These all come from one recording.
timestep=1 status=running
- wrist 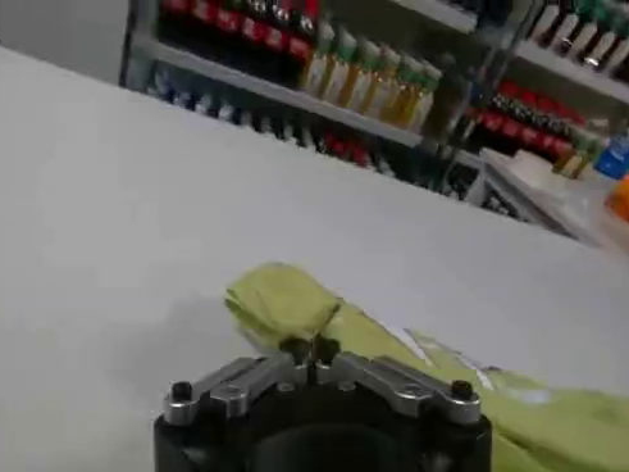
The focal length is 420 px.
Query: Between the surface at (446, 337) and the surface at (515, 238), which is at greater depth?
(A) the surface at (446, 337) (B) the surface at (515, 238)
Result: (B) the surface at (515, 238)
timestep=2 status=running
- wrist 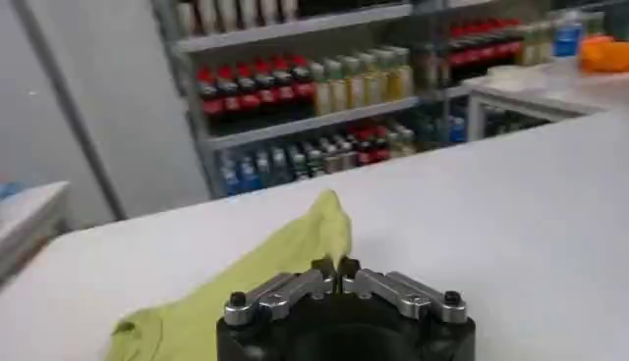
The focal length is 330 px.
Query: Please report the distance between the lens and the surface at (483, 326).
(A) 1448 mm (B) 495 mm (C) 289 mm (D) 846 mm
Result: (C) 289 mm
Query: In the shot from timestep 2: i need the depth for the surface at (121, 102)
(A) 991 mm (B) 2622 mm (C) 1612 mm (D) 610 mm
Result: (C) 1612 mm
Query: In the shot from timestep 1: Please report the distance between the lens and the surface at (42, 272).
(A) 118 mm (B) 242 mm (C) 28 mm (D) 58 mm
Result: (B) 242 mm
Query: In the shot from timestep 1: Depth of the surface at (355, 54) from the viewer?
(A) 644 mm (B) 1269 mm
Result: (B) 1269 mm
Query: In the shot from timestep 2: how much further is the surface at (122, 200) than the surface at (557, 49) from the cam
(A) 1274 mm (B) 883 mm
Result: (B) 883 mm
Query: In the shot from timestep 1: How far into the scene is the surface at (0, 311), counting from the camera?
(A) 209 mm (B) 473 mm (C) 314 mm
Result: (A) 209 mm
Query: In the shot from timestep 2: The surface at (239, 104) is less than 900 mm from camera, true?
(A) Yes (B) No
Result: (B) No
